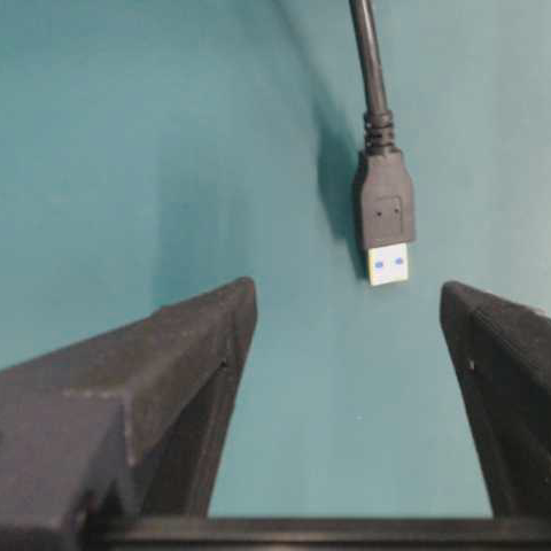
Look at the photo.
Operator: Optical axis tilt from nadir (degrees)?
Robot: 10
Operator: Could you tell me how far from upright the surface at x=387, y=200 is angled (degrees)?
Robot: 76
